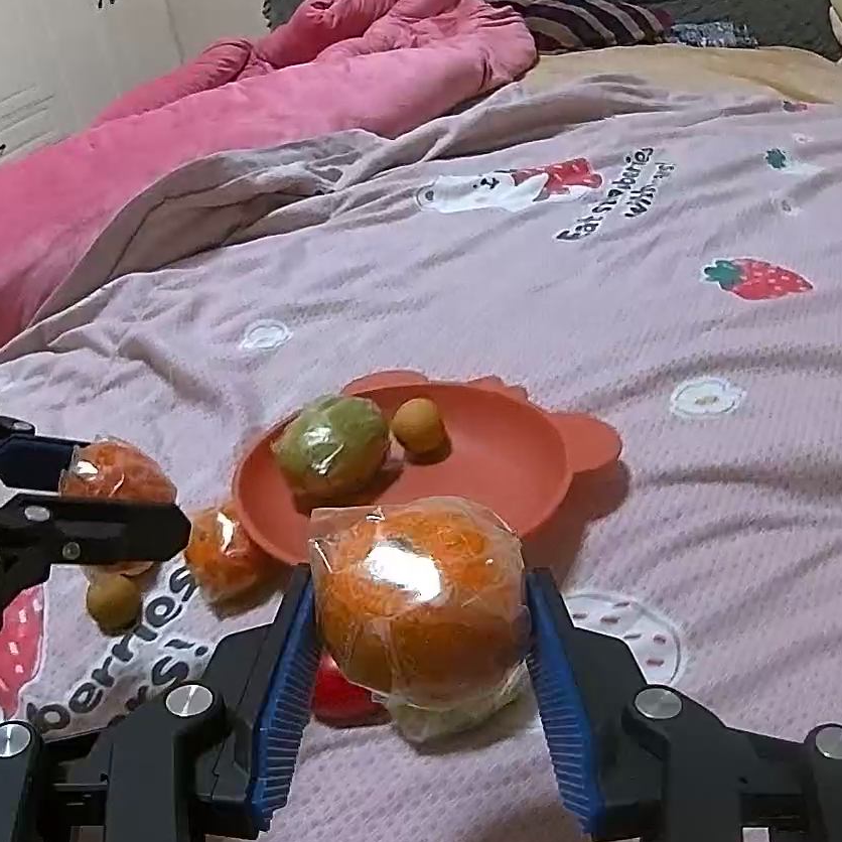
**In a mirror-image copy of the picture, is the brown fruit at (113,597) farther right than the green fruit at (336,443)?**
Yes.

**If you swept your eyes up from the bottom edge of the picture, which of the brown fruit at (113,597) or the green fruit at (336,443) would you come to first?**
The brown fruit.

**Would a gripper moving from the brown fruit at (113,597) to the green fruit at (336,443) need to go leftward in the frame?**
No.

